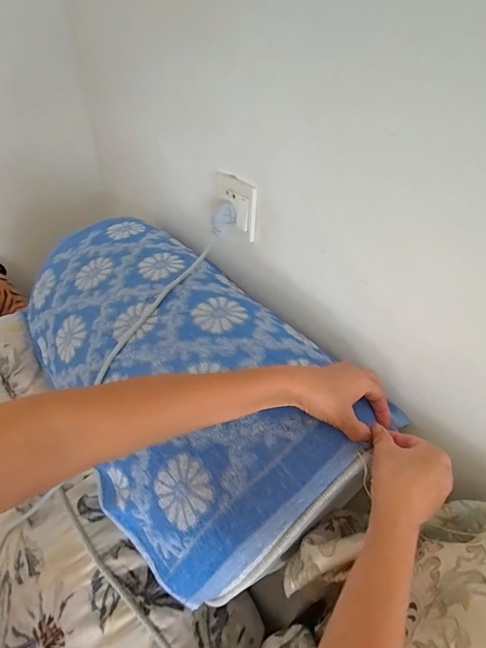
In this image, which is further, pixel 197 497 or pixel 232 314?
pixel 232 314

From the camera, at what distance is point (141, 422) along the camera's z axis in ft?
1.04

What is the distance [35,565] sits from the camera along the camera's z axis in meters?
0.58

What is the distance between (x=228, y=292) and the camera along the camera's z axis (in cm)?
57.4

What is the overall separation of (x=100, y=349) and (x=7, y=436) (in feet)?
0.97

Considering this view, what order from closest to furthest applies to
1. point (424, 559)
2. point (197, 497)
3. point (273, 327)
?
point (424, 559) < point (197, 497) < point (273, 327)

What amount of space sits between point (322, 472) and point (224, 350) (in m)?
0.19

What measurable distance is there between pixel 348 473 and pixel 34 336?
605 millimetres

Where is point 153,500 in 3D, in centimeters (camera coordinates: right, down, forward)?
(-10.4, 20.7, 43.1)

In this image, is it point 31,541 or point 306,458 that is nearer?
point 306,458

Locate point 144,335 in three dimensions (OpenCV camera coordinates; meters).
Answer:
(-0.142, 0.017, 0.530)

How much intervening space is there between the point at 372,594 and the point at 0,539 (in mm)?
658

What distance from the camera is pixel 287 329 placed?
0.53 meters

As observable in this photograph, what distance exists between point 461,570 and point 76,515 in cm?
54.6

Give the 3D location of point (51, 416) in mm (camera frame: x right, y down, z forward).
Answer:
(-145, 70, 279)

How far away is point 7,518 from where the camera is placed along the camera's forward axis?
2.119 feet

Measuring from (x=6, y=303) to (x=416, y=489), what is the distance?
1.01m

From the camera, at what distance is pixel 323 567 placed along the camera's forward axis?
395 millimetres

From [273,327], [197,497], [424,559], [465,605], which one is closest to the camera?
[465,605]

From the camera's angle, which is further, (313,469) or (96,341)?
(96,341)

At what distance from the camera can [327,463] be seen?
38.9 centimetres

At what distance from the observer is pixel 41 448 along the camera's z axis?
10.78 inches

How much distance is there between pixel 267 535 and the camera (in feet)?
1.23
